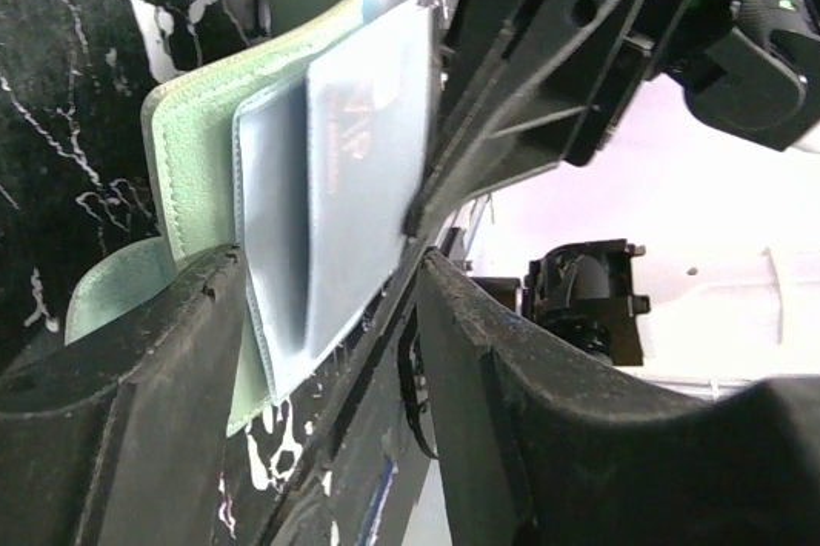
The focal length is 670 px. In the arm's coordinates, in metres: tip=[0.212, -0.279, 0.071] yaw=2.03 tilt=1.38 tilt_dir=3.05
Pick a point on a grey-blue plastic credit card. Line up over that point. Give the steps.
Grey-blue plastic credit card: at (363, 137)
Where the gripper would land: (279, 262)
Offset right in the picture ≈ 0.005 m
Offset up in the picture ≈ 0.029 m
Picture right, in the arm's axes = (cos(yaw), sin(yaw)) = (cos(2.03), sin(2.03)) = (-0.443, 0.896)
Picture up, in the arm's axes = (-sin(yaw), cos(yaw)) = (-0.896, -0.443)
Move = offset right × picture right + offset up × picture up = 0.005 × (-0.443, 0.896) + 0.029 × (-0.896, -0.443) = (-0.028, -0.008) m
Target = tip + move = (0.212, -0.279) + (-0.028, -0.008) = (0.184, -0.287) m
Length of the move = √((-0.028)² + (-0.008)²) = 0.029 m
Already lined up (within 0.02 m)? 0.029 ≥ 0.02, so no
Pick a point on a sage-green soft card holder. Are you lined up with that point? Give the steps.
Sage-green soft card holder: at (205, 137)
Where the gripper would land: (279, 262)
Offset right in the picture ≈ -0.028 m
Offset up in the picture ≈ 0.024 m
Picture right, in the arm's axes = (cos(yaw), sin(yaw)) = (cos(2.03), sin(2.03)) = (-0.443, 0.896)
Picture up, in the arm's axes = (-sin(yaw), cos(yaw)) = (-0.896, -0.443)
Move = offset right × picture right + offset up × picture up = -0.028 × (-0.443, 0.896) + 0.024 × (-0.896, -0.443) = (-0.009, -0.036) m
Target = tip + move = (0.212, -0.279) + (-0.009, -0.036) = (0.203, -0.315) m
Length of the move = √((-0.009)² + (-0.036)²) = 0.037 m
Lined up (within 0.02 m)? 0.037 ≥ 0.02, so no
